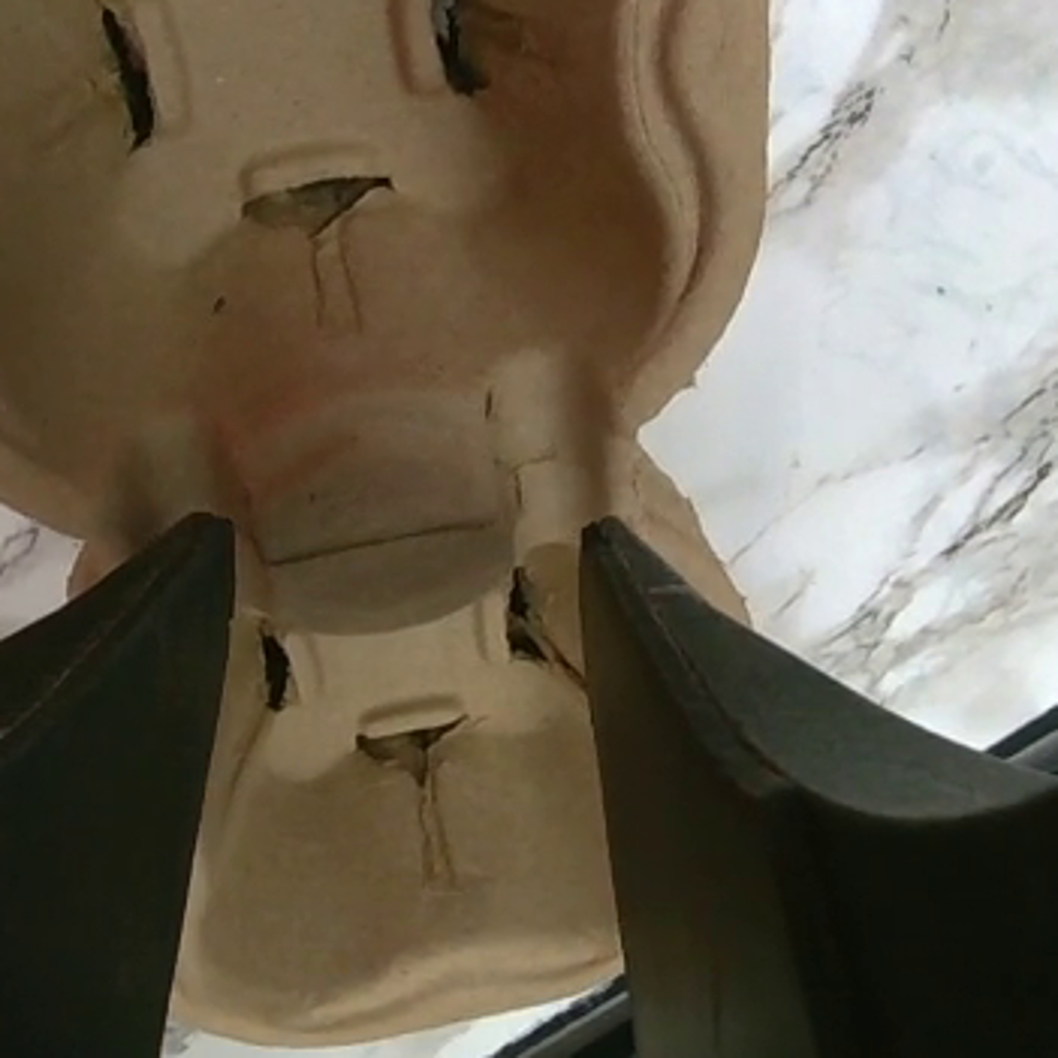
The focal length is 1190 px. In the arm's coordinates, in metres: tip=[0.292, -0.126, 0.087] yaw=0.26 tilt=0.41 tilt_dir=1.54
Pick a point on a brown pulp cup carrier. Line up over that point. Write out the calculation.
Brown pulp cup carrier: pixel (254, 31)
Going straight down, the gripper lands at: (402, 526)
Offset right in the picture ≈ -0.016 m
Offset up in the picture ≈ 0.054 m
Picture right, in the arm's axes = (cos(yaw), sin(yaw)) = (cos(0.26), sin(0.26)) = (0.966, 0.257)
Picture up, in the arm's axes = (-sin(yaw), cos(yaw)) = (-0.257, 0.966)
Move = offset right × picture right + offset up × picture up = -0.016 × (0.966, 0.257) + 0.054 × (-0.257, 0.966) = (-0.029, 0.048) m
New position = tip + move = (0.292, -0.126) + (-0.029, 0.048) = (0.263, -0.078) m
Distance to move = √((-0.029)² + 0.048²) = 0.056 m
Lined up before moving (within 0.02 m)? 0.056 ≥ 0.02, so no
